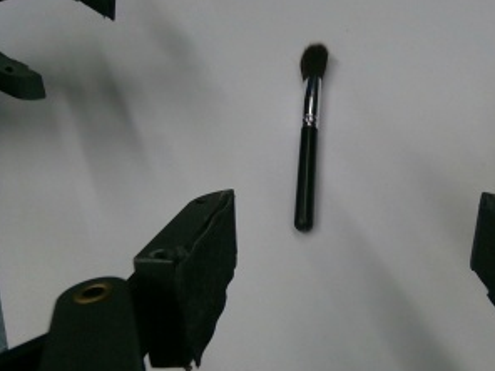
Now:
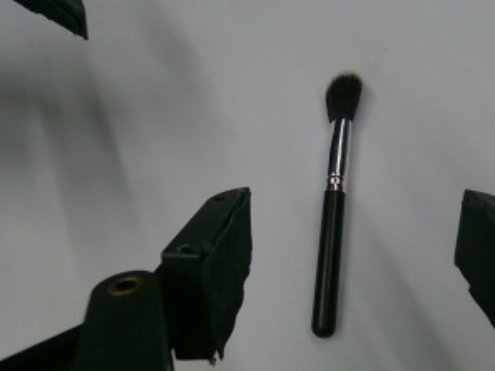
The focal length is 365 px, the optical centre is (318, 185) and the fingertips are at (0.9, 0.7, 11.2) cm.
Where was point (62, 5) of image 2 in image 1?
out of view
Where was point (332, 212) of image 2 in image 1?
[307, 141]
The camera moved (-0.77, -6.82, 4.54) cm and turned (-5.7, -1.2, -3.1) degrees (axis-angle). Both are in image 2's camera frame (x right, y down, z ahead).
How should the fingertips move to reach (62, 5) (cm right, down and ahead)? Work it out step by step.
Same point in image 1: out of view, so can't triangulate
Estimated depth ~ 16.7 cm
Right of the camera ~ -11.9 cm
Down from the camera ~ -8.3 cm
From the fingertips = (right, down, depth) - fingertips = (-11.9, -8.3, 16.7) - (0.9, 0.7, 11.2) = (-12.8, -9.0, 5.5) cm
Between the fingers? no
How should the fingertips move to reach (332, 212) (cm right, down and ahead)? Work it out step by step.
Same point in image 1: (307, 141)
Lens distortion: small
Corrected for the turn = (307, 141) rotated by (5.7, 1.2, 3.1) degrees = (318, 103)
Shift in y = 103 - 212 = -109 px
Pixels from centre = 103 - 185 = -82 px
Depth = (focal length * move down - pixels from centre * move ahead) / shift = (365 * (-6.82) - (-82) * 4.54) / (-109) = (-2489.3 - (-372.28)) / (-109) = -2117.02 / (-109) = 19.4 cm
Right of the camera = (x - centre x) * depth / focal length = (332 - 318) * 19.4 / 365 = 0.7 cm
Down from the camera = (y - centre y) * depth / focal length = (212 - 185) * 19.4 / 365 = 1.4 cm
From the fingertips = (right, down, depth) - fingertips = (0.7, 1.4, 19.4) - (0.9, 0.7, 11.2) = (-0.2, 0.7, 8.2) cm
Between the fingers? no
